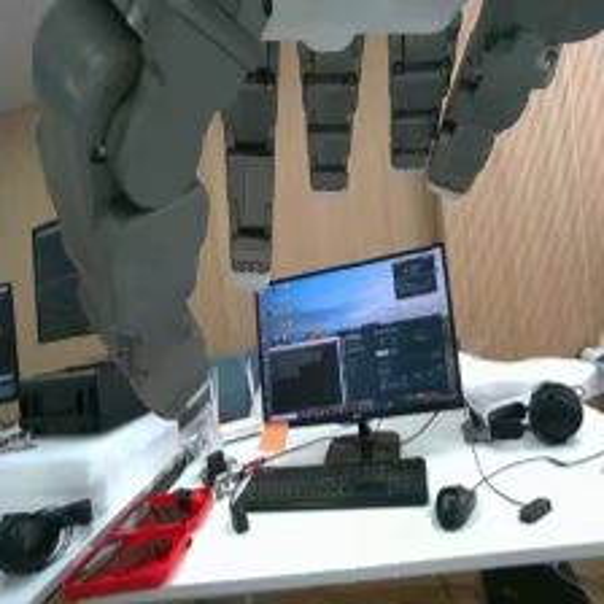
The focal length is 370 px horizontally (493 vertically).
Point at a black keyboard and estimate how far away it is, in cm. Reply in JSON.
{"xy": [400, 484], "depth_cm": 81.8}
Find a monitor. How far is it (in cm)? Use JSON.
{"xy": [359, 343], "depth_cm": 102.4}
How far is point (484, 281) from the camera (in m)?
2.396
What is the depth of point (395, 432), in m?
1.081
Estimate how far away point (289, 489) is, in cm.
89.3
